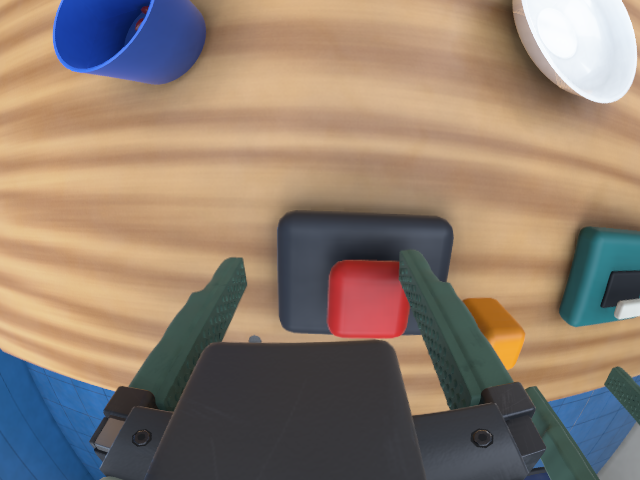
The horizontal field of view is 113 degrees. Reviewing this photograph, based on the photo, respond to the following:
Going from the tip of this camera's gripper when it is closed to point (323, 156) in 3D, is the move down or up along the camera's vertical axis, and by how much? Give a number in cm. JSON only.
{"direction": "up", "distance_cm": 7.1}

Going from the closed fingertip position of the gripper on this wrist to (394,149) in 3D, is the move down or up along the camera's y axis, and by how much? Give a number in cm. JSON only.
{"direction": "up", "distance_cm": 7.6}

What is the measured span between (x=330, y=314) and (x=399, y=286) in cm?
4.3

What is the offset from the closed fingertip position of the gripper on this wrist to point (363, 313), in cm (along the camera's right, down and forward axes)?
(2.4, 2.7, 1.2)

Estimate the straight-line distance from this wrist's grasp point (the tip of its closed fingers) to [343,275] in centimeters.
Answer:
1.5

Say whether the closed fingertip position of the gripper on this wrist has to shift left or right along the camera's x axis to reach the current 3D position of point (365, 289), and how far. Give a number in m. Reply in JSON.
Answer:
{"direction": "right", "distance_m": 0.024}

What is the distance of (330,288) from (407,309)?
47 mm

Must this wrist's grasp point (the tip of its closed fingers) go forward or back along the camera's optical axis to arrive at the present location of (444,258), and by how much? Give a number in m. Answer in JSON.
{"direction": "forward", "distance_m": 0.036}

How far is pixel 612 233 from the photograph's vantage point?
195 mm

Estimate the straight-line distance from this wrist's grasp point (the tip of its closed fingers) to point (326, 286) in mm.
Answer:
46

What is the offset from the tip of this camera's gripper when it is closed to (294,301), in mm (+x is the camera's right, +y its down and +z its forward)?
(-18, 26, 47)

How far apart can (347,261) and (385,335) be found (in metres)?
0.051

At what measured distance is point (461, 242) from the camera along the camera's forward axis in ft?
0.750

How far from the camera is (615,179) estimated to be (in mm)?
206

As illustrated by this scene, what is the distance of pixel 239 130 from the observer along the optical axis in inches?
8.25

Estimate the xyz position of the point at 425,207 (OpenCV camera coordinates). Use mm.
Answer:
(75, -23, 222)

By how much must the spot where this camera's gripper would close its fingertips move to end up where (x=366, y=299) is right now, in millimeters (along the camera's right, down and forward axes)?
(25, 18, 10)

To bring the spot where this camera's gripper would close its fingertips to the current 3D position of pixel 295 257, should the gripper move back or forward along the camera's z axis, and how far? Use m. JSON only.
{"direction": "forward", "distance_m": 0.038}

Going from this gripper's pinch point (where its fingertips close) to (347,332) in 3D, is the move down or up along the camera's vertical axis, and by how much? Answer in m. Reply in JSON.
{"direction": "down", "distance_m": 0.039}

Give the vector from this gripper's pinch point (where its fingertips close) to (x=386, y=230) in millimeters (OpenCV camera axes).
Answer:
(41, -21, 32)
